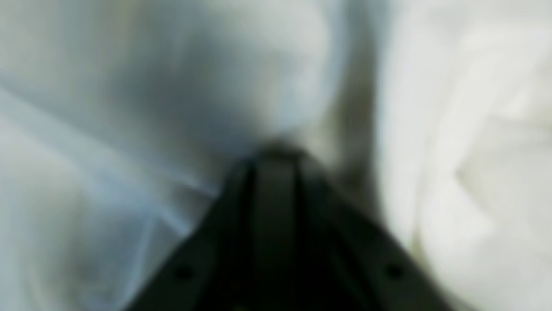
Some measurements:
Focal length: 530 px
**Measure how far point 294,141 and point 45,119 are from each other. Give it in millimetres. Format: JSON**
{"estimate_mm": 62}

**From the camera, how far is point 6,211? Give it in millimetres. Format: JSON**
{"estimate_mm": 132}

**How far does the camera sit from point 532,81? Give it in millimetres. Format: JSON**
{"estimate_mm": 111}

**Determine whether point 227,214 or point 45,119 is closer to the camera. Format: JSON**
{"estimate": "point 227,214"}

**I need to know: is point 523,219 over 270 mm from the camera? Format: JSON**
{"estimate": false}

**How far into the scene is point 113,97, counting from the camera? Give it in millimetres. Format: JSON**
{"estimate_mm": 127}

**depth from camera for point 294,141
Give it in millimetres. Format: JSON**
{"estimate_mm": 113}

